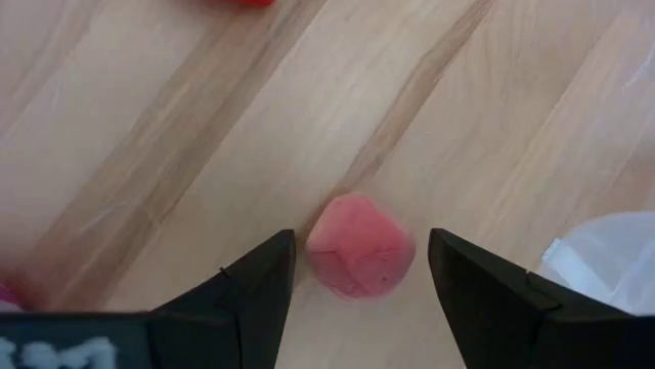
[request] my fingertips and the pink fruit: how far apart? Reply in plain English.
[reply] I estimate 0.2 cm.
